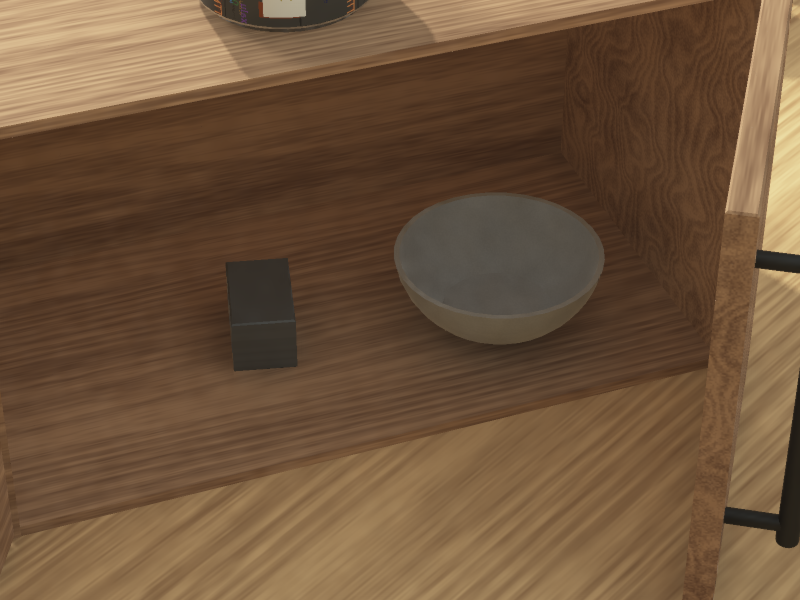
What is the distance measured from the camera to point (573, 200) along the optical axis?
1.291 metres

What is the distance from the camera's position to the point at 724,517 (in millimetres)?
1025

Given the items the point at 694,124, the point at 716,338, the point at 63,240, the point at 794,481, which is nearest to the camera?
the point at 716,338

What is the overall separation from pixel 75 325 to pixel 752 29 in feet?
1.309

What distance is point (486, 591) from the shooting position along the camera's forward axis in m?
1.050

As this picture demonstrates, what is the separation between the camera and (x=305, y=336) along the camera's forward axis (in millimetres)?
1191

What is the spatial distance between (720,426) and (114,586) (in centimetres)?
30.1

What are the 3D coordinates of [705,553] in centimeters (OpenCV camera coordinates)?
(13.9, 11.5, 100.6)

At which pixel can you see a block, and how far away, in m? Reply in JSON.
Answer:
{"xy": [261, 314], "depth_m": 1.155}

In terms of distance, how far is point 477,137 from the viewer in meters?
1.301

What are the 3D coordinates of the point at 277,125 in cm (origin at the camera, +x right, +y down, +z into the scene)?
(-6.9, -9.8, 124.6)

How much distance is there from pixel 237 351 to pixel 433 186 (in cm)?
20.0

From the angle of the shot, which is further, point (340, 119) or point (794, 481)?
point (340, 119)

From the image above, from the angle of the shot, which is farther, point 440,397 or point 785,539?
point 440,397

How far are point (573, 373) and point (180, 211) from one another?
0.821 feet

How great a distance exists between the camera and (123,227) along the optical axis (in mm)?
1250

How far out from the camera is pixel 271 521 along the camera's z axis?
1087 millimetres

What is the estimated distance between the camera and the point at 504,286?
48.01 inches
